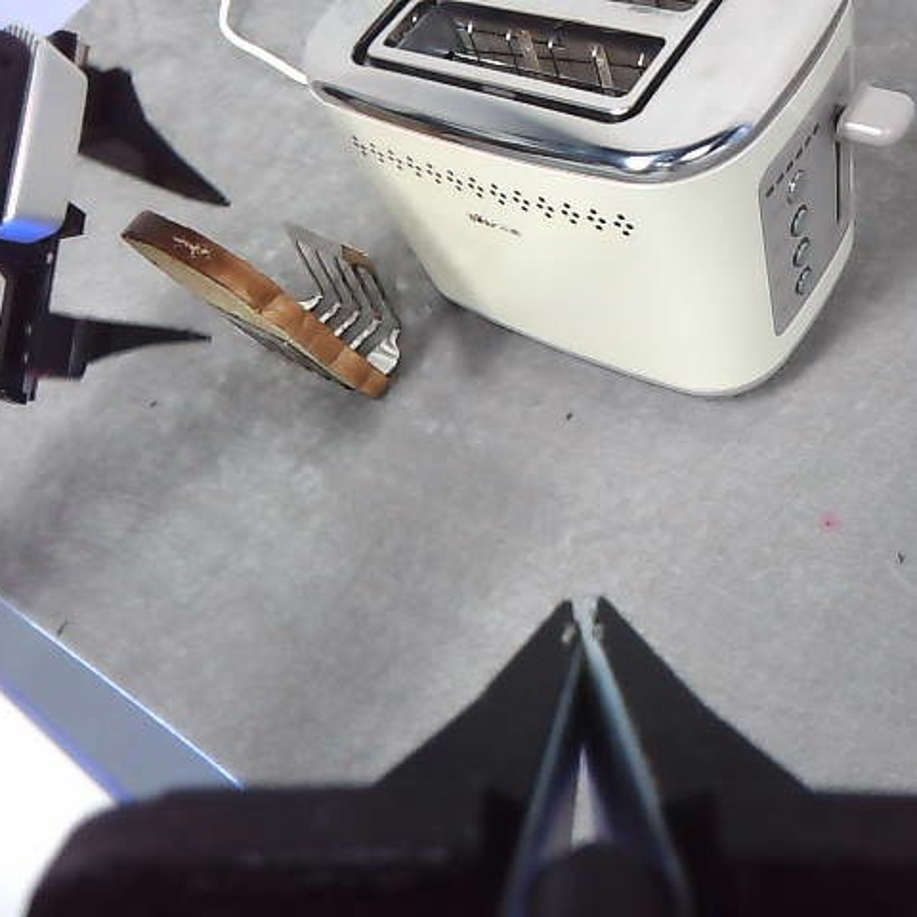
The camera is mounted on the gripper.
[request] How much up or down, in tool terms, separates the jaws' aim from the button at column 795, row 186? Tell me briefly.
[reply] 4.6 cm up in the tool frame.
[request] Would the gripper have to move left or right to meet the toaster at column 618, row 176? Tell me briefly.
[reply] Hmm, right.
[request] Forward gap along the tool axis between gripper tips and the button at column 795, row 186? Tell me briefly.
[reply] Something like 28.2 cm.
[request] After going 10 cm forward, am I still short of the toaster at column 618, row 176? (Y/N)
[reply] Y
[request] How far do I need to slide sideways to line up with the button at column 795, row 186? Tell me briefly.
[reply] Should be 9.0 cm right.
